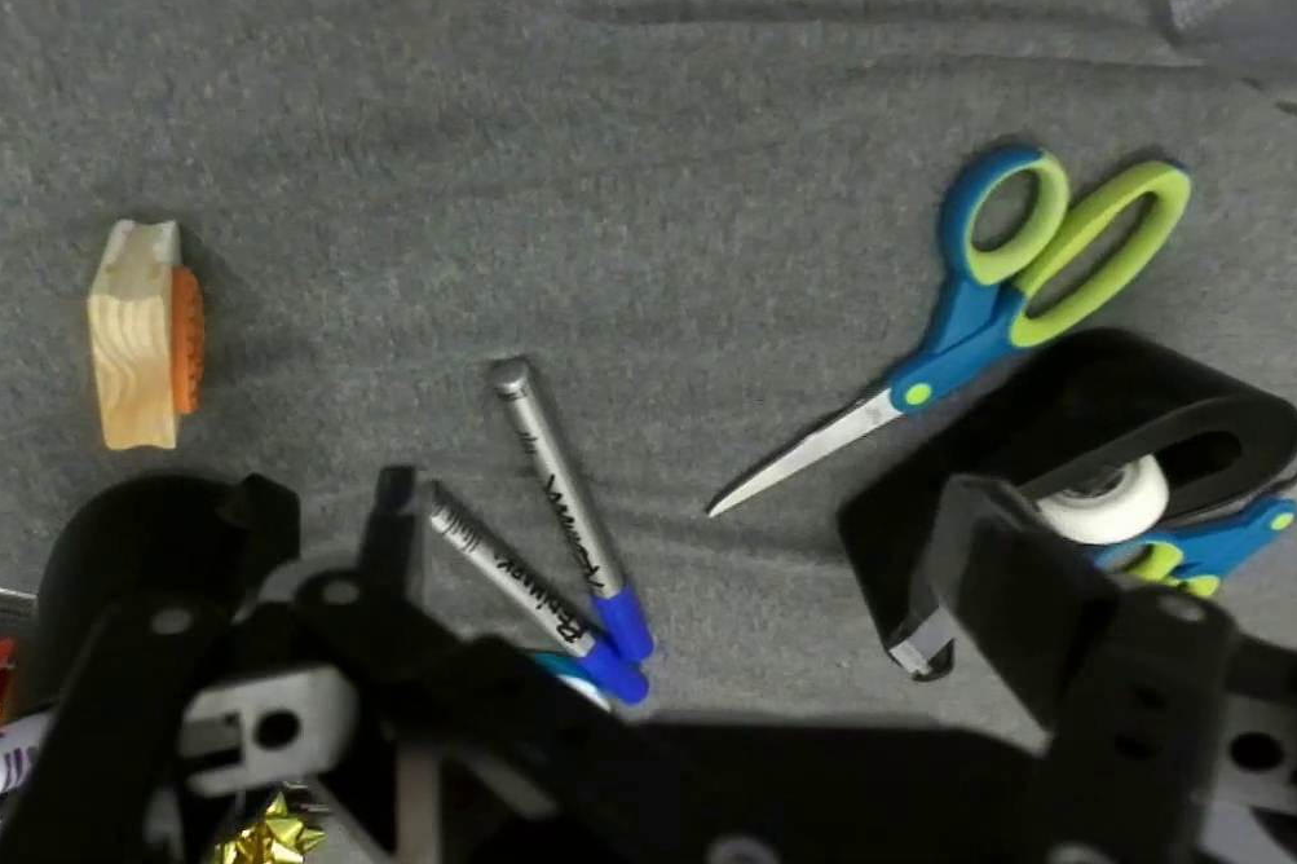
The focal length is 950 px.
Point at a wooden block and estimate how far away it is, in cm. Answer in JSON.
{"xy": [144, 292], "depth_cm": 26.2}
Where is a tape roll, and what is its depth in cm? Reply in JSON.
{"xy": [1103, 512], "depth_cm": 35.1}
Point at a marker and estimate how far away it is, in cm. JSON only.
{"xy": [511, 374], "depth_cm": 33.2}
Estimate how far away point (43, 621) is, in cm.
30.3
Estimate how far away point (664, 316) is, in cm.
33.7
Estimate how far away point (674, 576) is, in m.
0.411
